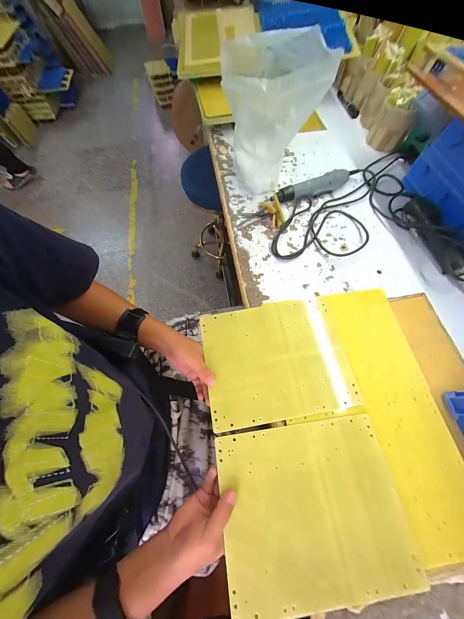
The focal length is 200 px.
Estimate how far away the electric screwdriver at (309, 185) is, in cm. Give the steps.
Edge pixels: (278, 200), (349, 175)
Real size across the line of sight ~ 18.7 cm
Size in pixels = sqrt((349 - 278)**2 + (200 - 175)**2) = 75 px
Depth = focal length * real size / size in pixels = 200 * 18.7 / 75 = 49.9 cm
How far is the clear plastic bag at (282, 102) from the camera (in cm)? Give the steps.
Edge pixels: (273, 30), (273, 191)
Real size across the line of sight ~ 36.3 cm
Size in pixels = 191 - 30 = 161 px
Depth = focal length * real size / size in pixels = 200 * 36.3 / 161 = 45.1 cm
